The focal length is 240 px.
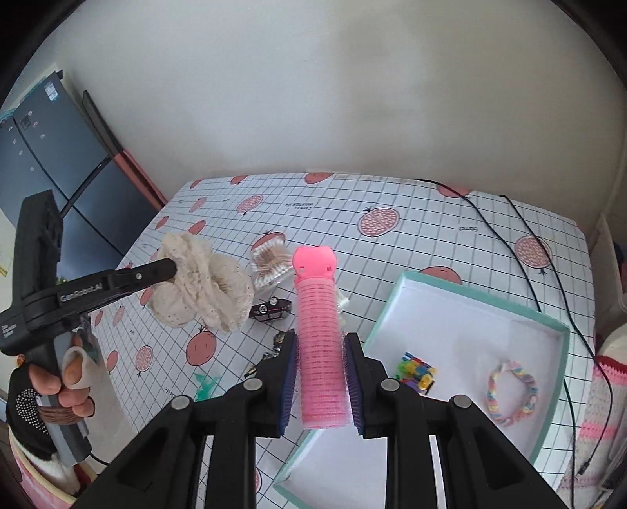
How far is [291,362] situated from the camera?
3.76 inches

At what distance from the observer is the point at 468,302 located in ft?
0.802

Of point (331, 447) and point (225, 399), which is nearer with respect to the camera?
point (225, 399)

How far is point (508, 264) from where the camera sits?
24.8 centimetres

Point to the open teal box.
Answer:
(549, 333)

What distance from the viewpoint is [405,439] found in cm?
5.0

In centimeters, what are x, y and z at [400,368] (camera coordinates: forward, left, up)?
(23.1, -9.0, -10.4)

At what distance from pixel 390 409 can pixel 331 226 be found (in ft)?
1.238

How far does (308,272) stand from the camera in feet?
0.438

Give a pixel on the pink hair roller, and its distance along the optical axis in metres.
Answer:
(319, 345), 0.114 metres

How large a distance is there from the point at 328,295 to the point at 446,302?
0.202 m

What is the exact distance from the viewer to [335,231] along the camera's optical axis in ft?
1.348

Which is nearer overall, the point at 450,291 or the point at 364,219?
the point at 450,291

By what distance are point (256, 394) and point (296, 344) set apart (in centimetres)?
4.5

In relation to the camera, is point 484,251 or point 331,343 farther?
point 484,251

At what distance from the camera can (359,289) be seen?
325mm

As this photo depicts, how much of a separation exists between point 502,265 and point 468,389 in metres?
0.171

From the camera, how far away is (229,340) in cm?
34.4

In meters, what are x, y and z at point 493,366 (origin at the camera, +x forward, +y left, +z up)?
(0.192, -0.192, -0.103)
